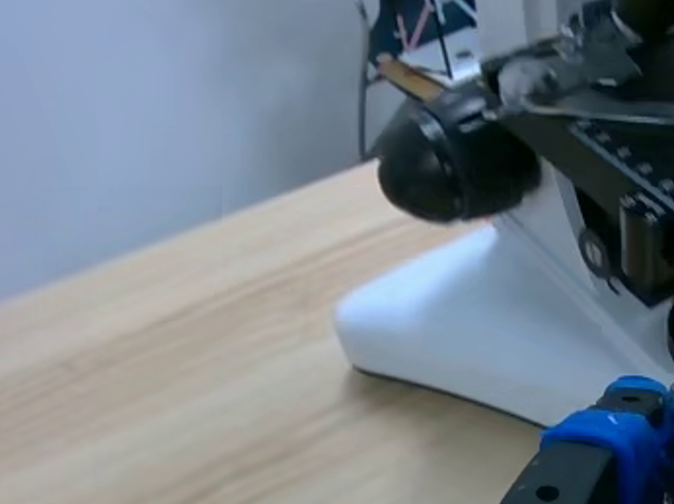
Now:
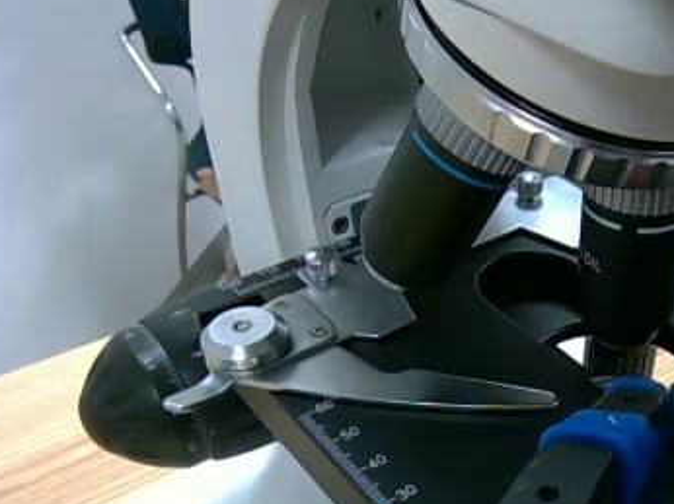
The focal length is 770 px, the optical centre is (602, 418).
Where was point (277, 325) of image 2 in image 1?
[549, 71]
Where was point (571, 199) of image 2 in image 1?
out of view
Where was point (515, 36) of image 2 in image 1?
out of view
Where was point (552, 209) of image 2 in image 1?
out of view
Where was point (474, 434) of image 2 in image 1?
out of view
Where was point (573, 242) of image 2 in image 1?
out of view
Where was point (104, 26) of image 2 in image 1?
out of view
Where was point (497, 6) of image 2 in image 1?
out of view
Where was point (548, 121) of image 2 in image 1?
out of view
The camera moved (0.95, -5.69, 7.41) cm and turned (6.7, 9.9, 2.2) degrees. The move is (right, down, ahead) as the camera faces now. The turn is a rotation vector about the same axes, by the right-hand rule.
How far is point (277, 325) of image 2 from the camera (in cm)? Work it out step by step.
Match in image 1: (549, 71)
Lens distortion: small
Without the rotation = (549, 71) rotated by (-6.7, -9.9, -2.2) degrees = (406, 171)
Parallax in y = 171 - 325 = -154 px
Pixels from centre = 171 - 418 = -247 px
Depth = (focal length · move down - pixels from centre · move ahead) / parallax = (770 · (-5.69) - (-247) · 7.41) / (-154) = (-4381.3 - (-1830.27)) / (-154) = -2551.03 / (-154) = 16.6 cm
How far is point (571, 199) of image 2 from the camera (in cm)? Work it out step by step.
Match in image 1: out of view, so can't triangulate
Depth ≈ 22.1 cm
